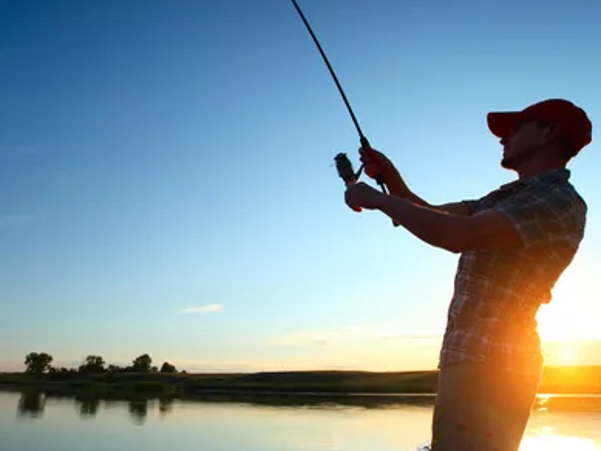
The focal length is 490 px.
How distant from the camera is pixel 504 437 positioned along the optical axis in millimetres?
2418

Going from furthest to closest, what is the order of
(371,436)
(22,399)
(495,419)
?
(22,399) → (371,436) → (495,419)

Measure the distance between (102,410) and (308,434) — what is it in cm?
2402

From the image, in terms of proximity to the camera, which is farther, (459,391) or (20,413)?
(20,413)

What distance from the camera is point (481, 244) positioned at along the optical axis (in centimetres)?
238

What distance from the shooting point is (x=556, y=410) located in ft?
182

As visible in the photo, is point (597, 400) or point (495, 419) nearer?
point (495, 419)

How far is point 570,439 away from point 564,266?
3134 centimetres

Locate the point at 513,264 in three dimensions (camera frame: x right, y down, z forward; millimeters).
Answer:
(1031, 195, 2556)

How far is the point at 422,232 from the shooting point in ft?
8.02

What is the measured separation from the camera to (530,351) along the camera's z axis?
262cm

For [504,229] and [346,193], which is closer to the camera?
[504,229]

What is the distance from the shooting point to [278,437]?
26329 millimetres

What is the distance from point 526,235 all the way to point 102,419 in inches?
1469

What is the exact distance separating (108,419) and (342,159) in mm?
36182

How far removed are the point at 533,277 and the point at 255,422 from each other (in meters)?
35.2

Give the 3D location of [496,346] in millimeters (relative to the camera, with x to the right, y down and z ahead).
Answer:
(913, 574, 2448)

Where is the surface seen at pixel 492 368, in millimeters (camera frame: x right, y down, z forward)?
(882, 669, 2420)

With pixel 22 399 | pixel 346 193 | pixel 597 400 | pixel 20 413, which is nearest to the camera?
pixel 346 193

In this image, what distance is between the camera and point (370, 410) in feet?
165

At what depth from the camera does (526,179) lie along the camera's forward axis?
2714mm

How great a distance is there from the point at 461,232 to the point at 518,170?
0.91 m

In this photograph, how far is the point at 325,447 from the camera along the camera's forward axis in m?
23.5
